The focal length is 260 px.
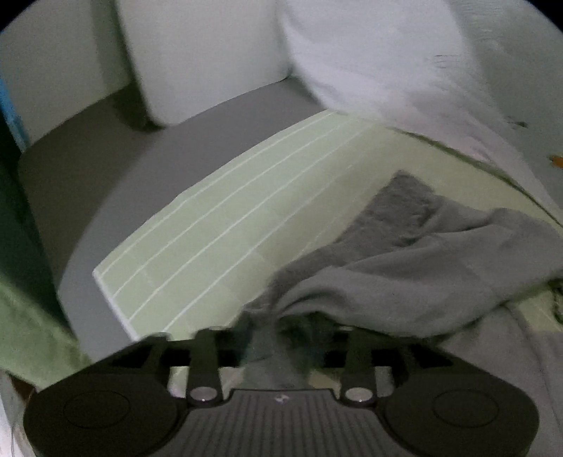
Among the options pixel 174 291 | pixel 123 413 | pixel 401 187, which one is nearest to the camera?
pixel 123 413

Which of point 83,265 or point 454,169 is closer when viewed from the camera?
point 83,265

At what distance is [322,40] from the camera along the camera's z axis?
0.39 metres

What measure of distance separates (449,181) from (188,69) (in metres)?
0.51

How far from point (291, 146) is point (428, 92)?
312mm

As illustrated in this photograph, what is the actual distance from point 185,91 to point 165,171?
0.695ft

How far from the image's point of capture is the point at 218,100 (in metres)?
0.48

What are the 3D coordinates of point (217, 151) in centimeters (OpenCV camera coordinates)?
(-9.8, -15.0, 36.6)

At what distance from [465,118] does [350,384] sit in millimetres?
549

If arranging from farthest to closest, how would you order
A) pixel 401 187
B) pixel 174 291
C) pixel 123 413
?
pixel 401 187 → pixel 174 291 → pixel 123 413

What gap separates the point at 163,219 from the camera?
29.2 centimetres

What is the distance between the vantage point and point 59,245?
0.28 meters

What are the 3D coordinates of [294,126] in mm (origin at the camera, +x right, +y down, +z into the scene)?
(20, -207, 401)

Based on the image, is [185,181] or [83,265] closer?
[83,265]

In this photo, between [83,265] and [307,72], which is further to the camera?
[307,72]

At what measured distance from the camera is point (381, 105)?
407 mm

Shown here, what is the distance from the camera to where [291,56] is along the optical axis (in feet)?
1.41

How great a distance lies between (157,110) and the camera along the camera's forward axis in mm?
402

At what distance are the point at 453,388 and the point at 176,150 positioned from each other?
43.8 cm

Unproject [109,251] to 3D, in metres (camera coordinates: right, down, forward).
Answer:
(-0.211, 0.001, 0.268)

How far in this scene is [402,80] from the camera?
38.7cm

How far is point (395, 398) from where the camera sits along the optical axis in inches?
2.10

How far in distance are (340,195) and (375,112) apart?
0.24 metres
